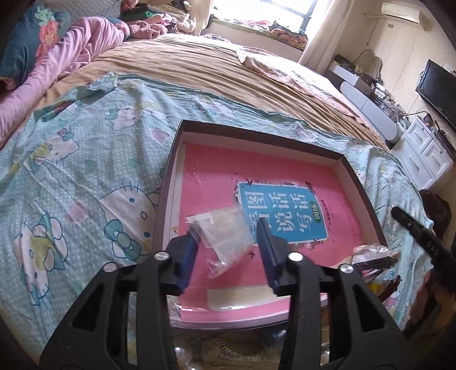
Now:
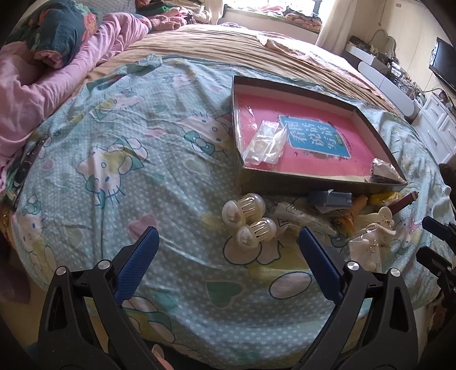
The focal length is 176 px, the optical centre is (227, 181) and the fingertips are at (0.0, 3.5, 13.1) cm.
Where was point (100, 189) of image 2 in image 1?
[33, 286]
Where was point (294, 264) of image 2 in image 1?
out of view
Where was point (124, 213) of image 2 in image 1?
[57, 315]
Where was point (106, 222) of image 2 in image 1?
[45, 323]
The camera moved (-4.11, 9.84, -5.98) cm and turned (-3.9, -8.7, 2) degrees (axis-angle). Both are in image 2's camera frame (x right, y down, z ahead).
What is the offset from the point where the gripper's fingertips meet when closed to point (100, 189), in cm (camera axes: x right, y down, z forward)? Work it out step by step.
In image 1: (33, 286)
Lens distortion: too large to triangulate
Depth by eye ≈ 15.7 cm
Right of the camera ≈ -14.0 cm
Down from the camera ≈ 0.9 cm
Offset = (right, down, depth) - fingertips = (-14.0, 0.9, 15.7) - (0.0, 3.5, 13.1) = (-14.0, -2.6, 2.6) cm
If I closed now, would that point be between the fingertips? no
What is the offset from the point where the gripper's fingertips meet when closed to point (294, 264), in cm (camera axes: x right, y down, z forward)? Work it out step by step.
In image 1: out of view, so can't triangulate
Depth by eye ≈ 14.1 cm
Right of the camera ≈ 6.1 cm
Down from the camera ≈ 7.6 cm
Offset = (right, down, depth) - fingertips = (6.1, 7.6, 14.1) - (0.0, 3.5, 13.1) = (6.1, 4.1, 1.0) cm
If I closed now, would that point be between the fingertips? no
